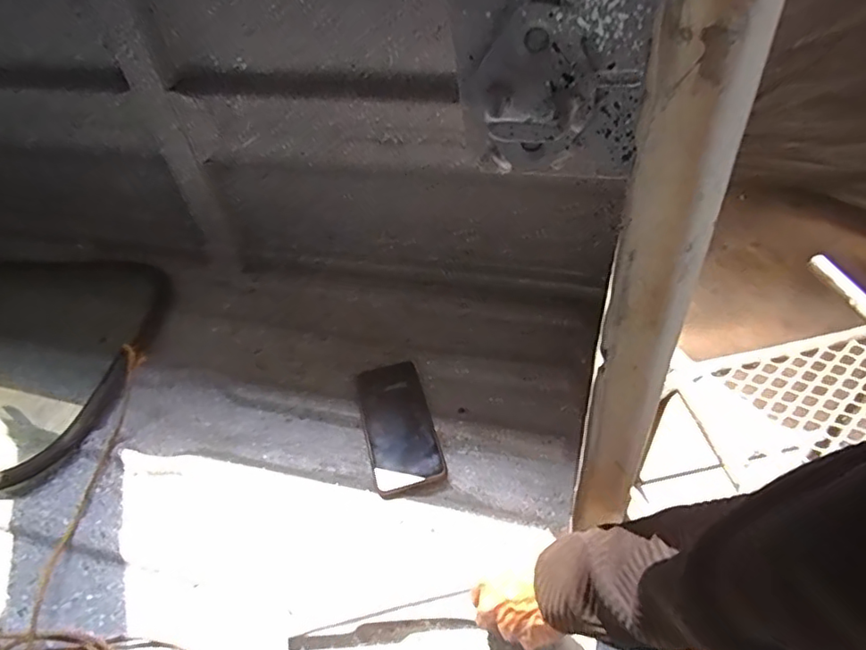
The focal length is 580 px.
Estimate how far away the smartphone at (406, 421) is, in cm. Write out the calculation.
Edge pixels: (376, 367), (413, 491)
True size across the view ≈ 15.2 cm
Size in the image = √((413 - 376)² + (491 - 367)²) = 129 px
Depth = focal length · true size / size in the image = 580 · 15.2 / 129 = 68.3 cm
